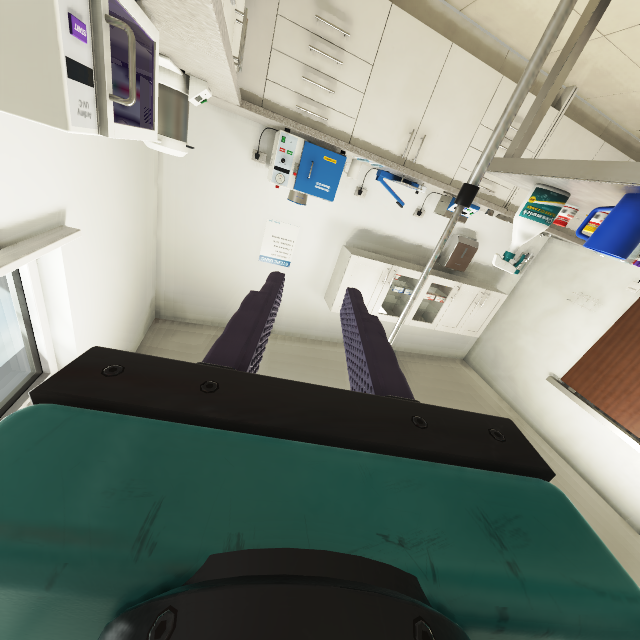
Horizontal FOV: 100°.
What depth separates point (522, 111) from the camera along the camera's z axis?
1856mm

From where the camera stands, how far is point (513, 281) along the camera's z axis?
3340 millimetres

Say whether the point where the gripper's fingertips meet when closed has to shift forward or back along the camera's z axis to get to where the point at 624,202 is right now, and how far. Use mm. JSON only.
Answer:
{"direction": "forward", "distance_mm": 418}

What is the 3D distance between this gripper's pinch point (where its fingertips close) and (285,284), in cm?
255.0

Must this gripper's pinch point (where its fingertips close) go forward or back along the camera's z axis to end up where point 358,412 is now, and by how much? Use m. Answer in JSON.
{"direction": "back", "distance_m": 0.134}

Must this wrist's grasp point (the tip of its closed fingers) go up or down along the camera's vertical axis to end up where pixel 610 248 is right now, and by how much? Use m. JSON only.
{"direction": "up", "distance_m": 0.151}

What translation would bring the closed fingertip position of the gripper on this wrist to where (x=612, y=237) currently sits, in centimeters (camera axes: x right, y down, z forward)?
(70.2, -17.7, 42.8)

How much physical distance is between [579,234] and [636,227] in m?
0.11

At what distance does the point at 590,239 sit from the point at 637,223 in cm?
8.0

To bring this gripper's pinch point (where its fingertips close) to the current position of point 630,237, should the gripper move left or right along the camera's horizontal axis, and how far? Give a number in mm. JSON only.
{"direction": "right", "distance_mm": 727}

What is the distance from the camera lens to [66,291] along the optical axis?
1128 mm

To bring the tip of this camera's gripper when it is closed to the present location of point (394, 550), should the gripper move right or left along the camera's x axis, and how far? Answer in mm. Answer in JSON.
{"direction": "right", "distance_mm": 18}

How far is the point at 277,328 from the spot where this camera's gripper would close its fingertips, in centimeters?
280.5

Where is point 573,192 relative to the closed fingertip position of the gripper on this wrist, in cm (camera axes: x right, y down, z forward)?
(75.5, -35.7, 58.2)

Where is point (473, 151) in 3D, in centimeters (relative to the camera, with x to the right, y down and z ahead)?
(111.0, -121.8, 192.8)

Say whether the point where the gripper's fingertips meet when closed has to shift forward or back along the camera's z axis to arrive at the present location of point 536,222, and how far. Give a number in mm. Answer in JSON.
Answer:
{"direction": "forward", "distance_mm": 637}

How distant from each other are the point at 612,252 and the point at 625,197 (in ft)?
0.42

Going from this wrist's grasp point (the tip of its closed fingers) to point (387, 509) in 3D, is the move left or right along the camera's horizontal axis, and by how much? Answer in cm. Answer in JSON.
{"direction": "right", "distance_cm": 1.8}

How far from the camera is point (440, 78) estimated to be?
5.433 ft

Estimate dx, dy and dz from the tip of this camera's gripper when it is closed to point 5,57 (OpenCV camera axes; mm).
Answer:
(-404, -322, 140)
